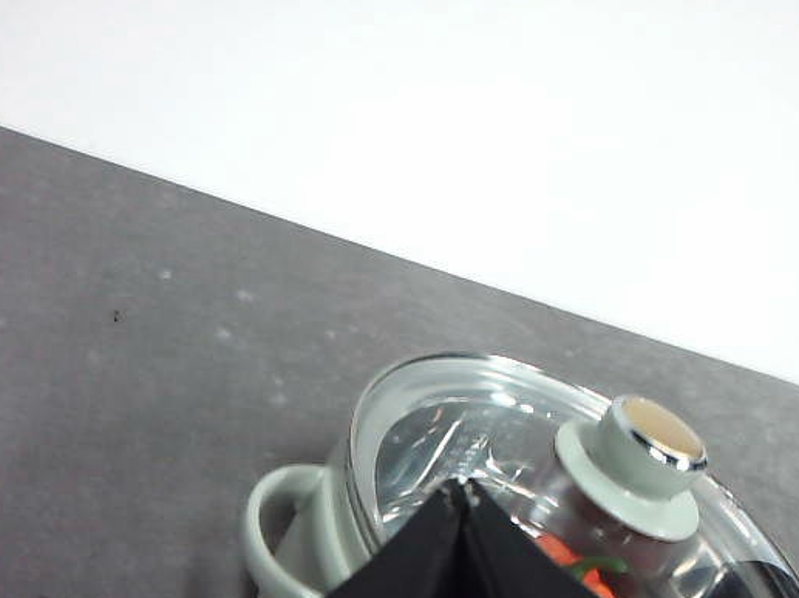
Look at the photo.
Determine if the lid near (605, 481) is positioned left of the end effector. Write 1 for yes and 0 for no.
0

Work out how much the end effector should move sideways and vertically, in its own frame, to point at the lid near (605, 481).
It's 60 mm right and 77 mm down in the gripper's frame.

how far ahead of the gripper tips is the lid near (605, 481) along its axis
139 mm in the pointing direction.

